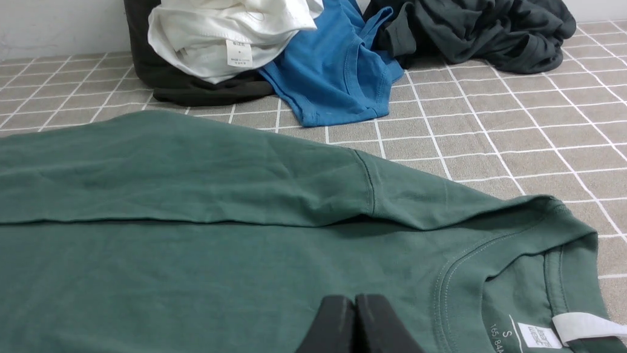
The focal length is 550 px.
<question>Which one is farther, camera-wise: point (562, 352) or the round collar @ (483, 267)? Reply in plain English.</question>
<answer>Of the two, point (562, 352) and the round collar @ (483, 267), the farther is the round collar @ (483, 267).</answer>
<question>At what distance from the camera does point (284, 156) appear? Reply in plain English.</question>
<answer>The distance from the camera to point (284, 156) comes out to 45.5 cm.</answer>
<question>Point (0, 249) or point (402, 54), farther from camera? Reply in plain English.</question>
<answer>Out of point (0, 249) and point (402, 54), the one further from the camera is point (402, 54).</answer>
